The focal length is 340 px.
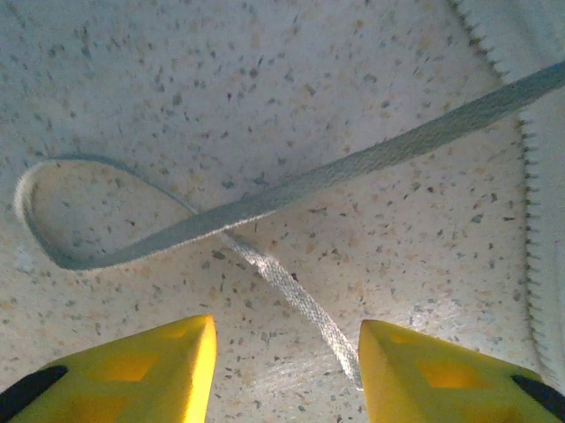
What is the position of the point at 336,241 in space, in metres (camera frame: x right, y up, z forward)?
(0.020, -0.011, 0.128)

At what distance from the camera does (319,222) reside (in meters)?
0.127

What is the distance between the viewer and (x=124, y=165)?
4.90 inches

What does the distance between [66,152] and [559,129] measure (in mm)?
180

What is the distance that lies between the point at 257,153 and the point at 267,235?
30 millimetres

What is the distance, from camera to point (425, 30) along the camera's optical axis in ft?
0.400

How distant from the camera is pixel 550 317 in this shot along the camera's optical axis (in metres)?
0.131

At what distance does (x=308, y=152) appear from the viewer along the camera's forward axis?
0.125 metres

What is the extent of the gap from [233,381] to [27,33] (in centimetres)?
14.8

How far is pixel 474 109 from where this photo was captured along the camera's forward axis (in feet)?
0.406

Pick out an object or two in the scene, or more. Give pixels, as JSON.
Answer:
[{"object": "flat white lace", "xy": [265, 207]}]

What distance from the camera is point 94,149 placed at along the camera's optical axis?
12.4cm

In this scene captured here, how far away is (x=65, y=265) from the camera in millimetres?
127

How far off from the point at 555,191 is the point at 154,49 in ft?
0.499

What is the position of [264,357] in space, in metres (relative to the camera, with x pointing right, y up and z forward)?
(-0.007, -0.056, 0.131)
